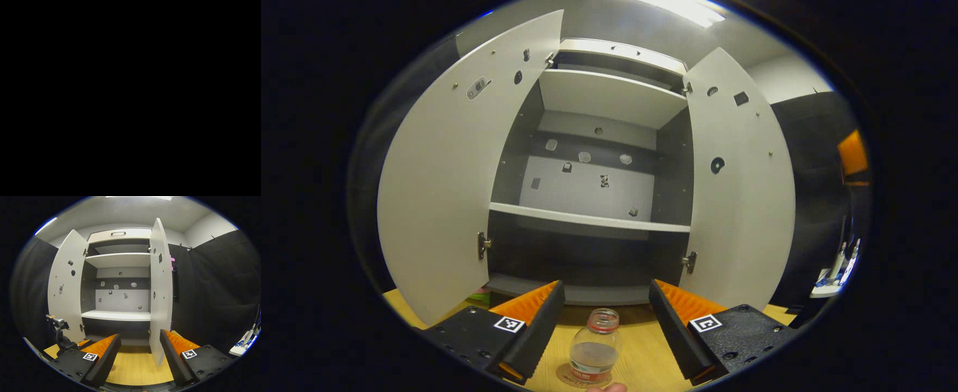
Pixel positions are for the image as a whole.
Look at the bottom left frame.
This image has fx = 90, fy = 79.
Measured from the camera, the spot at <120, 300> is 80.9 centimeters away.
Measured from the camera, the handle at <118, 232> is 50.6 centimeters away.
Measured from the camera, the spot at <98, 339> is 51.8 centimeters away.
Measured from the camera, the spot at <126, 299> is 80.5 centimeters away.
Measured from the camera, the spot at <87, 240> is 52.1 centimeters away.
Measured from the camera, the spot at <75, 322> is 43.1 centimeters away.
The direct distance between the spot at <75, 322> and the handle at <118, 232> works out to 77.0 centimeters.
